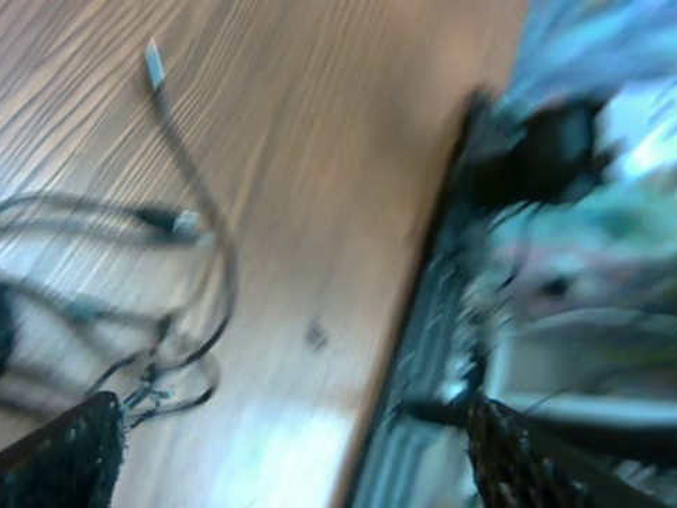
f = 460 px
Compute the depth of pixel (86, 452) in camera coordinates. [cm] Format: JSON

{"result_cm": 7.5}

Where along the depth axis is pixel (112, 233), counting from the camera? [cm] Format: JSON

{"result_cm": 31.3}

depth of pixel (531, 130)
[cm] Format: JSON

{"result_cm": 42.2}

Estimate depth: pixel (591, 356). [cm] Format: JSON

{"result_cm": 153.7}

between pixel (653, 249) and pixel (404, 243) which is further from camera
Format: JSON

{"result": "pixel (653, 249)"}

So how far away from us is pixel (378, 160) in this picture? [cm] Format: JSON

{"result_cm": 47.8}

what's the real distance pixel (531, 130) to pixel (378, 160)
[cm] Format: JSON

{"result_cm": 14.3}

